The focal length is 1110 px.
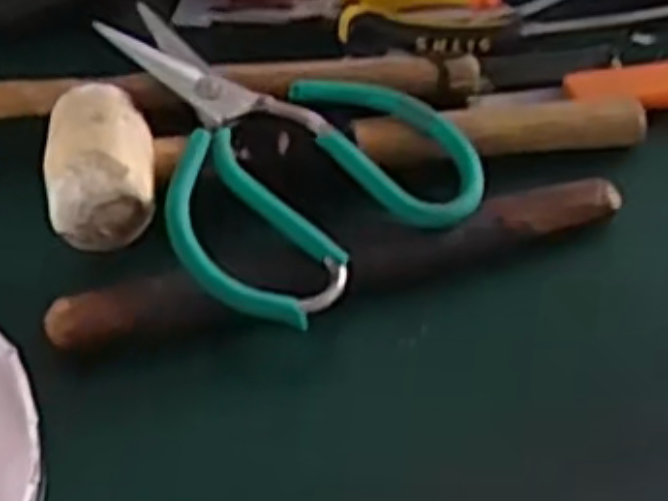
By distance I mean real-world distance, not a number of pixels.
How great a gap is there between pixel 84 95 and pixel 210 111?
0.176ft

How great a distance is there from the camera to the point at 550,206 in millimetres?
455

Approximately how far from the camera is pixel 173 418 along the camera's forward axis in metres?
0.403

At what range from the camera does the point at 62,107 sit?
18.51 inches

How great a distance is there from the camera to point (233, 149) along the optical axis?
46.2 centimetres

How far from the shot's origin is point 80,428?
394 millimetres

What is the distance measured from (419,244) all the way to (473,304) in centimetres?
3.2

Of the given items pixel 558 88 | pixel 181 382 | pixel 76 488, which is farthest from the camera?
pixel 558 88

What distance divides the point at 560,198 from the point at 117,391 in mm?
194

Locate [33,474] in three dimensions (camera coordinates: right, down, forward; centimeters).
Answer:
(-10.0, 7.5, 36.4)

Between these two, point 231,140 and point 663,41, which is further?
point 663,41

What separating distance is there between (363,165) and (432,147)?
0.037 metres

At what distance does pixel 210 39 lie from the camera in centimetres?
60.2

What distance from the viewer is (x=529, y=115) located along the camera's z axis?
1.643ft

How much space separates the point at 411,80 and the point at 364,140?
0.044 metres

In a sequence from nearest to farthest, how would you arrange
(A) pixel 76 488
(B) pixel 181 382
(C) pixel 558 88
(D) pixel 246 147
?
(A) pixel 76 488 → (B) pixel 181 382 → (D) pixel 246 147 → (C) pixel 558 88

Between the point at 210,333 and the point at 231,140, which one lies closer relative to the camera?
the point at 210,333

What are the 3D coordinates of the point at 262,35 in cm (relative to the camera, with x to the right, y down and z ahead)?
(-3.9, -11.6, 60.0)

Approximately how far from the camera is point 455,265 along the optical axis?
443 millimetres

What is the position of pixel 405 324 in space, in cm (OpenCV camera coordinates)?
(2.7, 2.8, 42.9)

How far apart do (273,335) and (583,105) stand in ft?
0.595

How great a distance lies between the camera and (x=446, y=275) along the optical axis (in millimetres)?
441

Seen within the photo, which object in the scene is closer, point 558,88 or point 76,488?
point 76,488
